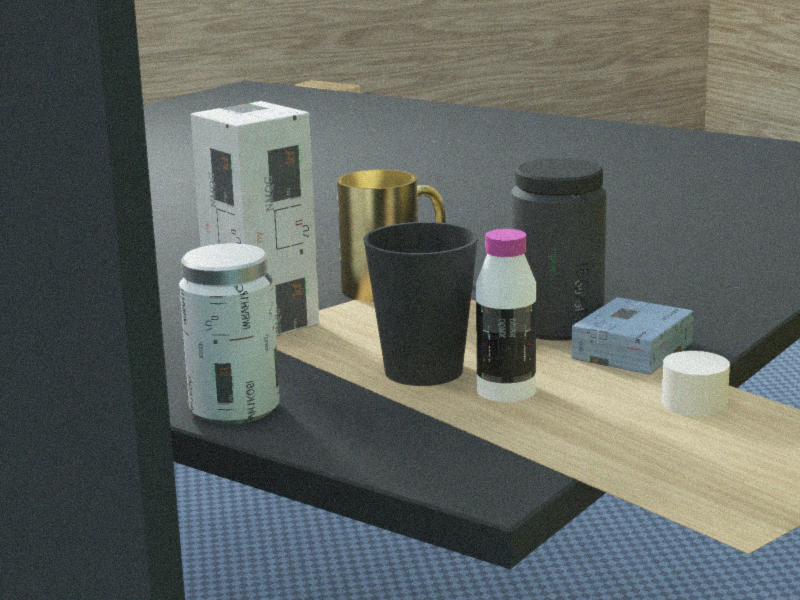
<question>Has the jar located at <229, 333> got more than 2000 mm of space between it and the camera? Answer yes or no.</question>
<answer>no</answer>
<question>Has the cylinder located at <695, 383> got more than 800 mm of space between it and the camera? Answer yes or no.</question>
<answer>yes</answer>
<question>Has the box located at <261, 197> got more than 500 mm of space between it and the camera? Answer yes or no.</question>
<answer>yes</answer>
